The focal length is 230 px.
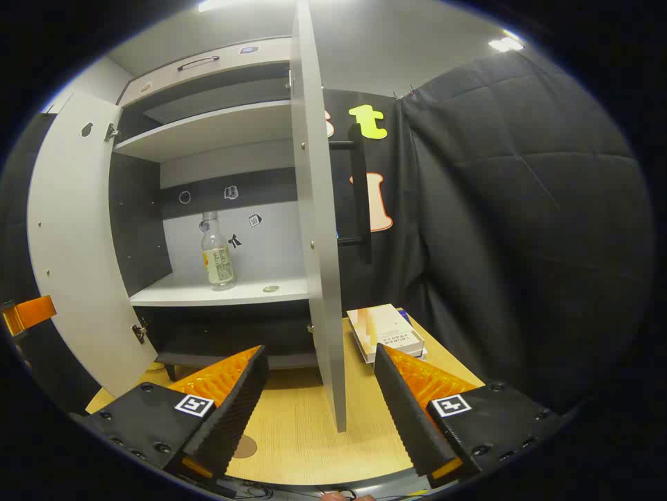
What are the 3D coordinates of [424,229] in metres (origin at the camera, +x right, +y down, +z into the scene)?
(0.456, -0.122, 1.042)

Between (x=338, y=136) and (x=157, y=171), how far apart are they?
84.6 cm

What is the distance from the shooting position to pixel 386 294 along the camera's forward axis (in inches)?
42.30

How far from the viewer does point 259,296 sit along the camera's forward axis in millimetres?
461

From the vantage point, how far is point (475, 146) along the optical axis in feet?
2.19

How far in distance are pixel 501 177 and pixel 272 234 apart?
843 millimetres

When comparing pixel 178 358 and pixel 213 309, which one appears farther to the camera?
pixel 213 309

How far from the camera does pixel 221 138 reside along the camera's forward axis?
480 millimetres

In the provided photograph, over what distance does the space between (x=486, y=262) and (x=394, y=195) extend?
1.900 feet

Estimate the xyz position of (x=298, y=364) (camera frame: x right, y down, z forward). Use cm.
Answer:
(-9.1, 34.9, 51.8)

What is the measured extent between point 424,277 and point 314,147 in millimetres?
1080

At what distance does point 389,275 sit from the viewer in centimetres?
107.3

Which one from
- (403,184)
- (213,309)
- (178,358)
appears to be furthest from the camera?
(403,184)

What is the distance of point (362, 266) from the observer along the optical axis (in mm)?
1017

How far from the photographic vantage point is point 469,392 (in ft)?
0.20

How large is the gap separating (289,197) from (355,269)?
51.1 cm

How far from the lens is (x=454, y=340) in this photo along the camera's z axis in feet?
2.93

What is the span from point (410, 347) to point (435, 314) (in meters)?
0.55

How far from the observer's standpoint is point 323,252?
0.17 m

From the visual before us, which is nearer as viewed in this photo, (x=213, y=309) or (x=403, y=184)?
(x=213, y=309)

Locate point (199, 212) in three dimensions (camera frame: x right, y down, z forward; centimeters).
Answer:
(-42.6, -14.1, 60.7)

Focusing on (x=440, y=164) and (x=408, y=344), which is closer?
(x=408, y=344)

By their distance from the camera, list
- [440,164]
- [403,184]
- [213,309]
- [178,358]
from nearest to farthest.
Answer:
[178,358] → [213,309] → [440,164] → [403,184]
